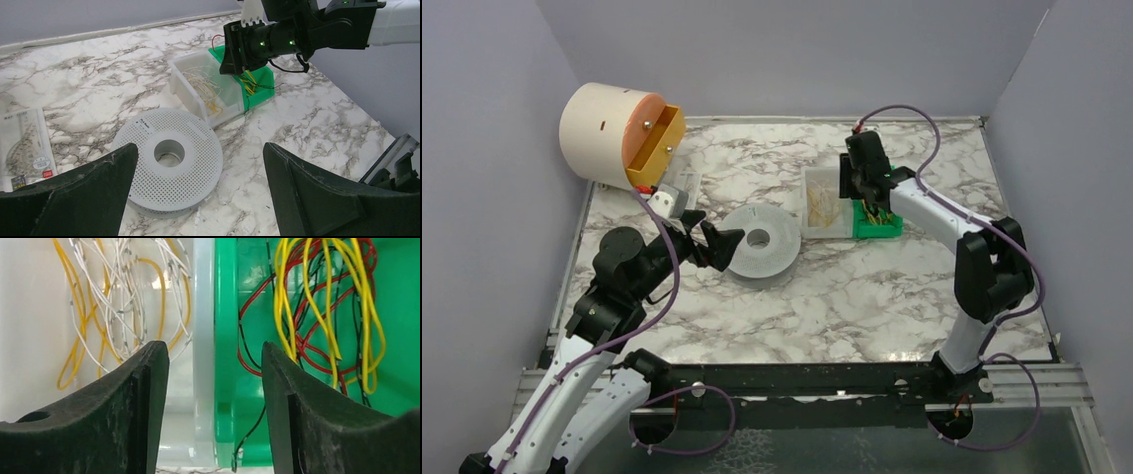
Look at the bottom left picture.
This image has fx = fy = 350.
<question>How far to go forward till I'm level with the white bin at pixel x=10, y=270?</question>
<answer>2.1 inches in the pointing direction.</answer>
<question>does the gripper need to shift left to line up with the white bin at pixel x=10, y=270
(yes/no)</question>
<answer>Yes</answer>
